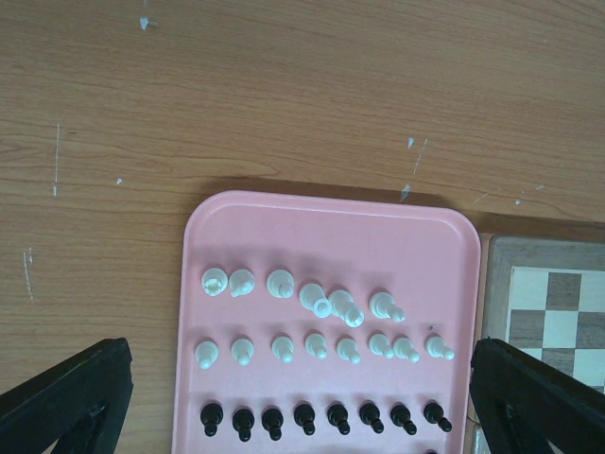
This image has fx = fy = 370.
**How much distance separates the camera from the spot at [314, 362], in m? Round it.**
It's 0.27 m away.

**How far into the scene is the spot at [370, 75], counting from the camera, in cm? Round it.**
Maybe 28 cm.

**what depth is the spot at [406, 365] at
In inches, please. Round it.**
I'd say 11 in.

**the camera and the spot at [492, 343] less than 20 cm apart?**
Yep.

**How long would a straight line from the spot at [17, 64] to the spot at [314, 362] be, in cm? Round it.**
It comes to 28 cm.

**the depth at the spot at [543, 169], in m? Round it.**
About 0.31 m from the camera.

